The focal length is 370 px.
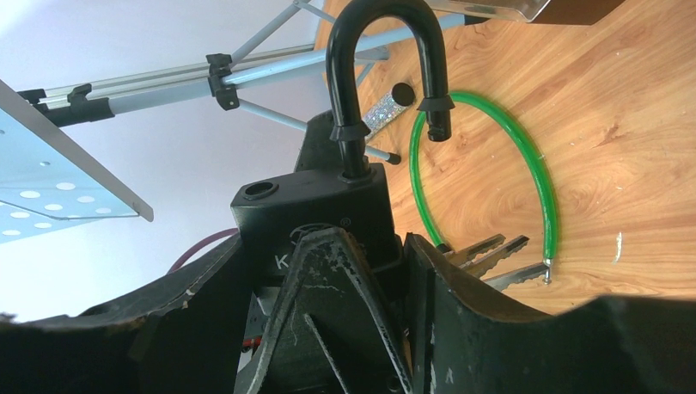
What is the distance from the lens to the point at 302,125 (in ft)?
1.804

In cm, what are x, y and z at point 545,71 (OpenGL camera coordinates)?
(18.2, 11.6, -34.3)

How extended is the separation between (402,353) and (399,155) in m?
0.562

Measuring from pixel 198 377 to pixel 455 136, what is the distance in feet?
1.521

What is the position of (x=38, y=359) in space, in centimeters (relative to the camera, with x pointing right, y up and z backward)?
(-3.8, -2.0, -4.4)

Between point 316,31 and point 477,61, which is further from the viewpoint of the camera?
point 316,31

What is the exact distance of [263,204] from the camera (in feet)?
0.382

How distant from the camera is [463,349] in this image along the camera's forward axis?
2.51 inches

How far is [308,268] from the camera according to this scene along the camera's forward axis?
0.108 metres

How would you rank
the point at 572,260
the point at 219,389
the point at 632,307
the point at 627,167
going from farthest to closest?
the point at 572,260, the point at 627,167, the point at 219,389, the point at 632,307

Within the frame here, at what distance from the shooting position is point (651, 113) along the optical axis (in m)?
0.271

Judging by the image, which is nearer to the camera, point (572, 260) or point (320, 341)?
point (320, 341)

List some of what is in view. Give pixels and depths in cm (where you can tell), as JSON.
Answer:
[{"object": "shackle", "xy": [384, 3]}, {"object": "padlock", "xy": [314, 203], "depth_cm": 11.5}]

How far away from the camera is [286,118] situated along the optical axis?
534mm

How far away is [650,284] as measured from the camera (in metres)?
0.306

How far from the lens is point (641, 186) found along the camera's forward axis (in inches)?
11.48

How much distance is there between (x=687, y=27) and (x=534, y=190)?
18.6cm

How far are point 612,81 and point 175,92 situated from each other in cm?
45.7
